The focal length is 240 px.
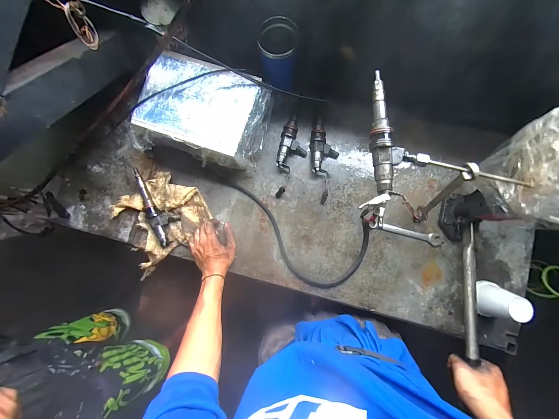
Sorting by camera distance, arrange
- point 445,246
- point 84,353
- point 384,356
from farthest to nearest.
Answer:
1. point 84,353
2. point 445,246
3. point 384,356

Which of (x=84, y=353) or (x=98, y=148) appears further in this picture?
(x=84, y=353)

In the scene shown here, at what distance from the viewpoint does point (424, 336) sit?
124.4 cm

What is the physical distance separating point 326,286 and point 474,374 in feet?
0.97

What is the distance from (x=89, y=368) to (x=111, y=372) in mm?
75

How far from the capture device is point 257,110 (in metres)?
0.54

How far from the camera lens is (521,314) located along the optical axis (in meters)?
0.48

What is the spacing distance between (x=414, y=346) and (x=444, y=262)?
94.1cm

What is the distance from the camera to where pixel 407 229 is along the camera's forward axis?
0.60 metres

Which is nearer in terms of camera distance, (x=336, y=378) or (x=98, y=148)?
(x=336, y=378)

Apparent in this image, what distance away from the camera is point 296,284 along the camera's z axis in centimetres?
59.6

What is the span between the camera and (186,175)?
0.63 metres

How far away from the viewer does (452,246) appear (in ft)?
1.92

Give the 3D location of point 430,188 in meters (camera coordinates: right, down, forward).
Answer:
(0.383, -0.052, 0.611)

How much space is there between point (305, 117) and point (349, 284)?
0.44 m

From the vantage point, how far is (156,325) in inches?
65.60

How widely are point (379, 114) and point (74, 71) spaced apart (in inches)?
21.82

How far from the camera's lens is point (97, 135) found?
624mm

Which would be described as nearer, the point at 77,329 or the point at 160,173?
the point at 160,173

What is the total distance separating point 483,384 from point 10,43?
900 millimetres

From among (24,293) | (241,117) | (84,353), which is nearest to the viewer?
(241,117)

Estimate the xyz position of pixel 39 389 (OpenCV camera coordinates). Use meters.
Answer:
(-0.561, 0.421, 0.562)

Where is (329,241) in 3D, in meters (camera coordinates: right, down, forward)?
(0.124, 0.079, 0.601)
